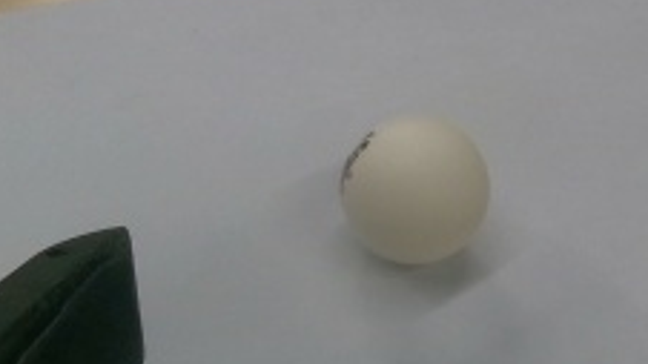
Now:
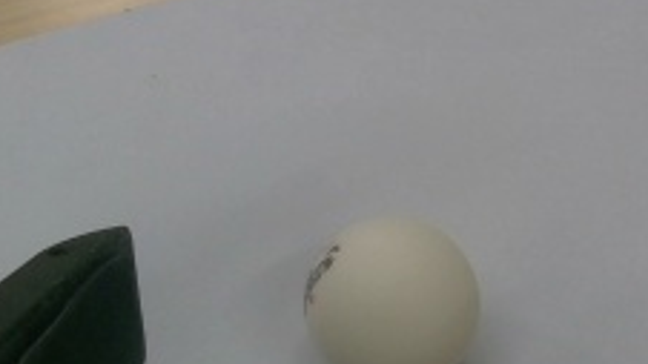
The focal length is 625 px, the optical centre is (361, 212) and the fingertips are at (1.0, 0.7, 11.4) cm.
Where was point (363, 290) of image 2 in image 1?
[397, 167]
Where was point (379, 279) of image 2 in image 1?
[411, 160]
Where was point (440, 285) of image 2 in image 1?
[460, 172]
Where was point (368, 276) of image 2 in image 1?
[401, 157]
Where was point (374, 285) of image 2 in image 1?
[406, 164]
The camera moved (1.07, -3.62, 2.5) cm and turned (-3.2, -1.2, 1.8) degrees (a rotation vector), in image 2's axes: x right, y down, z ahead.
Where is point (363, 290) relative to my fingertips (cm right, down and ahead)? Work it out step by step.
Match in image 1: (397, 167)
Lens distortion: small
With the camera's turn undone = (397, 167) rotated by (3.2, 1.2, -1.8) degrees = (408, 130)
Parallax in y = 130 - 290 = -160 px
Pixels from centre = 130 - 212 = -82 px
Depth = (focal length * move down - pixels from centre * move ahead) / parallax = (625 * (-3.62) - (-82) * 2.5) / (-160) = (-2262.5 - (-205)) / (-160) = -2057.5 / (-160) = 12.9 cm
Right of the camera = (x - centre x) * depth / focal length = (363 - 361) * 12.9 / 625 = 0.0 cm
Down from the camera = (y - centre y) * depth / focal length = (290 - 212) * 12.9 / 625 = 1.6 cm
From the fingertips = (right, down, depth) - fingertips = (0.0, 1.6, 12.9) - (1.0, 0.7, 11.4) = (-1.0, 0.9, 1.5) cm
Would the fingertips close on that exact spot? maybe
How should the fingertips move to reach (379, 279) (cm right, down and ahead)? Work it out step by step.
Match in image 1: (411, 160)
Lens distortion: small
With the camera's turn undone = (411, 160) rotated by (3.2, 1.2, -1.8) degrees = (422, 123)
Parallax in y = 123 - 279 = -156 px
Pixels from centre = 123 - 212 = -89 px
Depth = (focal length * move down - pixels from centre * move ahead) / parallax = (625 * (-3.62) - (-89) * 2.5) / (-156) = (-2262.5 - (-222.5)) / (-156) = -2040 / (-156) = 13.1 cm
Right of the camera = (x - centre x) * depth / focal length = (379 - 361) * 13.1 / 625 = 0.4 cm
Down from the camera = (y - centre y) * depth / focal length = (279 - 212) * 13.1 / 625 = 1.4 cm
From the fingertips = (right, down, depth) - fingertips = (0.4, 1.4, 13.1) - (1.0, 0.7, 11.4) = (-0.6, 0.7, 1.7) cm
Would the fingertips close on that exact spot? maybe
